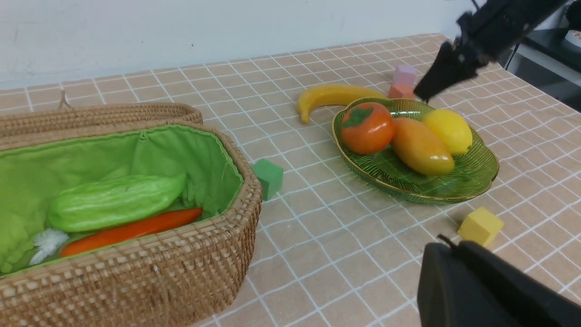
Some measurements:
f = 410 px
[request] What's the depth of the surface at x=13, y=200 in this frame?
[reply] Close to 15.2 in.
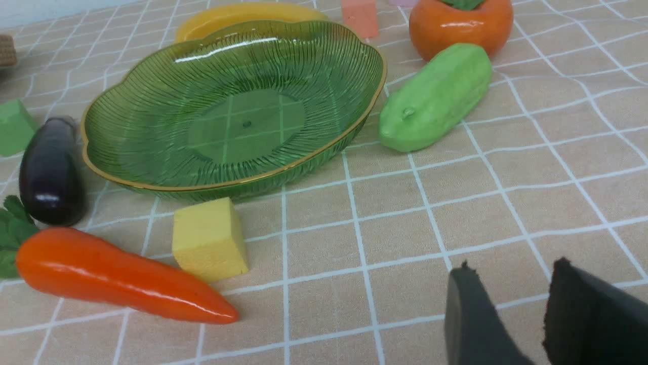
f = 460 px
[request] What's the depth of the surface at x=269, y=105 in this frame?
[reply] Close to 16.9 in.
